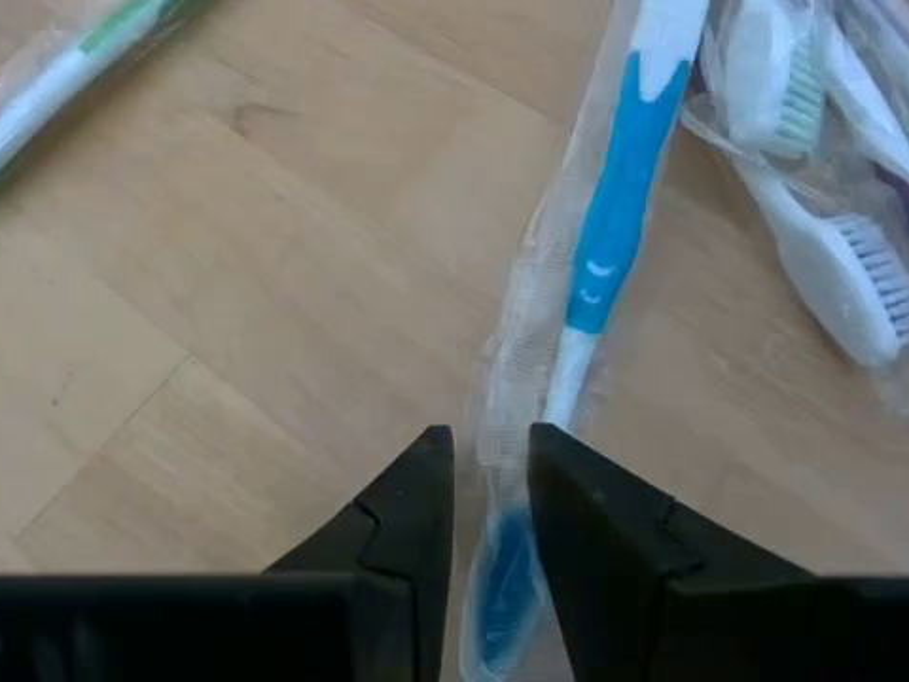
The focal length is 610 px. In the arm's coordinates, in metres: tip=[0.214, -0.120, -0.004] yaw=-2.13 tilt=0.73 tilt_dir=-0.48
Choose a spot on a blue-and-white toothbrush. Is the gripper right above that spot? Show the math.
Blue-and-white toothbrush: at (616, 171)
Spot straight below the gripper: (488, 449)
Gap right in the image ≈ 0.024 m
Gap up in the image ≈ 0.050 m
Image right, in the arm's axes = (cos(yaw), sin(yaw)) = (cos(-2.13), sin(-2.13)) = (-0.531, -0.848)
Image up, in the arm's axes = (-sin(yaw), cos(yaw)) = (0.848, -0.531)
Move = gap right · image right + gap up · image up = 0.024 · (-0.531, -0.848) + 0.050 · (0.848, -0.531) = (0.030, -0.047) m
New position = tip + move = (0.214, -0.120) + (0.030, -0.047) = (0.244, -0.167) m
Distance to move = √(0.030² + (-0.047)²) = 0.056 m
Lined up (within 0.02 m)? 0.056 ≥ 0.02, so no
